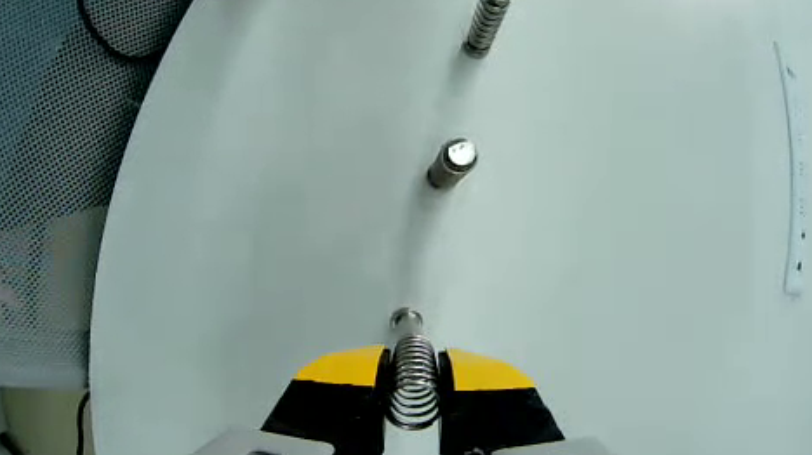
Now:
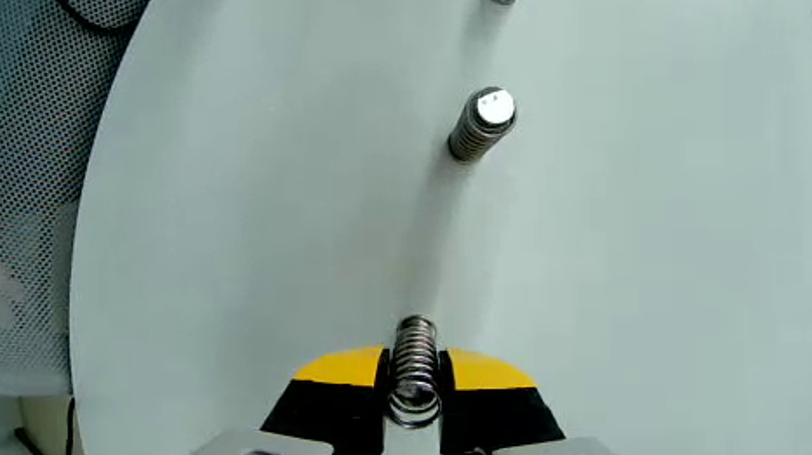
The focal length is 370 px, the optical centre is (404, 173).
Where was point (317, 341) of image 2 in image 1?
[321, 333]
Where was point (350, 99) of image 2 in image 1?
[351, 136]
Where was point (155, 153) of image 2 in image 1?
[182, 174]
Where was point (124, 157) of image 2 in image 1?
[152, 175]
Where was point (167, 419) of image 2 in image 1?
[183, 406]
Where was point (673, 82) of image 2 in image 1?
[629, 120]
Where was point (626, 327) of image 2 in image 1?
[581, 328]
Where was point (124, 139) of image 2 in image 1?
[152, 160]
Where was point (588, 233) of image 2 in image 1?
[546, 249]
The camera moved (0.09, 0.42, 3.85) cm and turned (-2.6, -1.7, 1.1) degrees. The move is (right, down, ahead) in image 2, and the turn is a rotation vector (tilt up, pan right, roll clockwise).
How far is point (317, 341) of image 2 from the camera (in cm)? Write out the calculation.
In image 1: (321, 333)
Lens distortion: too large to triangulate
Depth ≈ 15.0 cm
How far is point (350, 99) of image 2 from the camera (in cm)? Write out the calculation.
In image 1: (351, 136)
Lens distortion: small
With the camera's turn undone = (351, 136) rotated by (2.6, 1.7, -1.1) degrees = (361, 120)
Disparity in y = 120 − 99 = 21 px
Pixels from centre = 120 − 173 = -53 px
Depth = (focal length × move down − pixels from centre × move ahead) / disparity = (370 × 0.42 − (-53) × 3.85) / 21 = (155.4 − (-204.05)) / 21 = 359.45 / 21 = 17.1 cm
